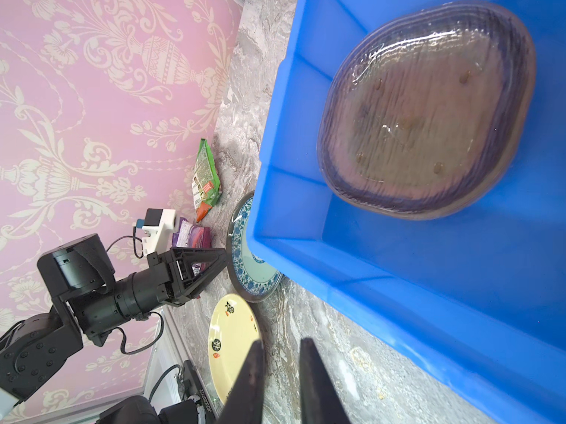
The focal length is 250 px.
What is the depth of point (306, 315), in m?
0.297
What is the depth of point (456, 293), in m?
0.186
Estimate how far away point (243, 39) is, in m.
0.504
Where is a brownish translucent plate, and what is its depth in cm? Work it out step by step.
Pixel: (424, 108)
Opposite edges: (332, 82), (521, 131)
Apparent size = √((521 − 332)² + (131 − 82)²) = 195 px
Actual size ≈ 14.4 cm
Distance = focal length × actual size ÷ apparent size = 250 × 14.4 ÷ 195 = 18.5 cm
